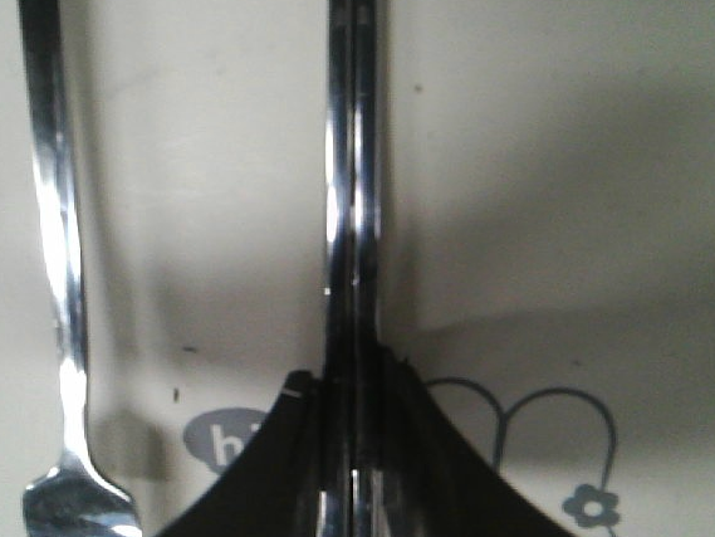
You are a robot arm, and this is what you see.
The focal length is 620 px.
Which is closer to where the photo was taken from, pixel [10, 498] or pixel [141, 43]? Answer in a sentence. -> Pixel [141, 43] is nearer.
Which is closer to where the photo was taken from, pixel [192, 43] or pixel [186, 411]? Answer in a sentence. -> Pixel [192, 43] is nearer.
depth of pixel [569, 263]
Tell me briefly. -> Estimated at 11.7 cm.
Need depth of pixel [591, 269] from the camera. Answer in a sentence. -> It's roughly 11.7 cm from the lens.
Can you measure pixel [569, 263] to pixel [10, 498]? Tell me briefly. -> Looks like 13.2 cm.
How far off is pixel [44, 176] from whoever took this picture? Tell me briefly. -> Around 11.4 cm.
